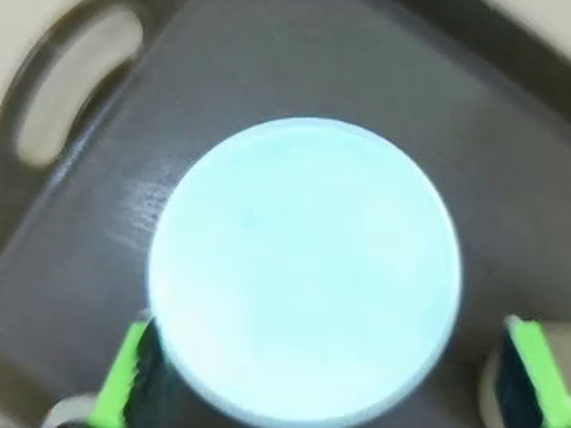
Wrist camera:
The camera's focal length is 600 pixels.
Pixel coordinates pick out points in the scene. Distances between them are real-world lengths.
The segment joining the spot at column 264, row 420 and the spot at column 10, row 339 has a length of 5.0 inches.
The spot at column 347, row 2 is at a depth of 10.8 inches.
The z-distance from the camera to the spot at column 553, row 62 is 10.3 inches.
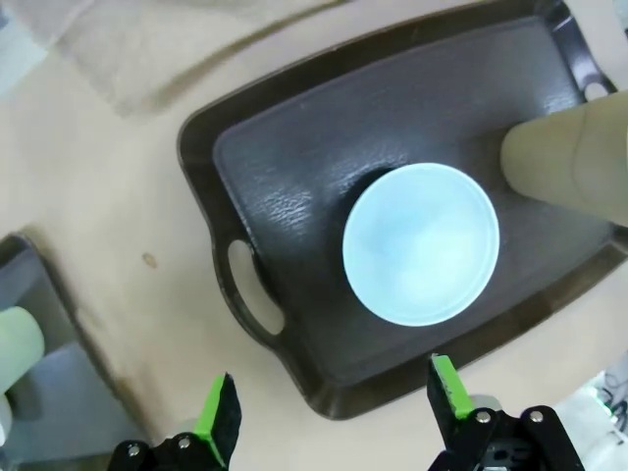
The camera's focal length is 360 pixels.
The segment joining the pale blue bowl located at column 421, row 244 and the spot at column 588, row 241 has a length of 9.8 inches.
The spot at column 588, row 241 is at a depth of 12.7 inches.
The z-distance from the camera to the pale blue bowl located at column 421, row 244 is 10.0 inches.
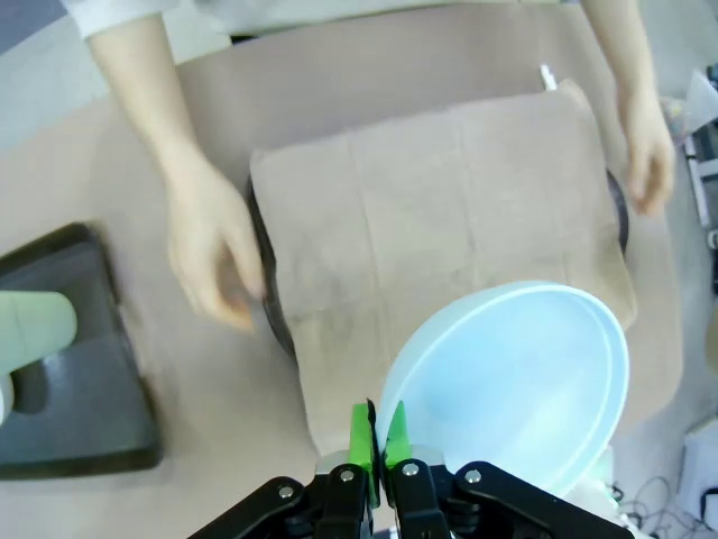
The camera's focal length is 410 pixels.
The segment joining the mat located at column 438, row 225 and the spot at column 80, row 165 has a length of 15.1 inches.
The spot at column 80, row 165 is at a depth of 14.1 inches.
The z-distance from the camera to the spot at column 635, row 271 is 17.0 inches.
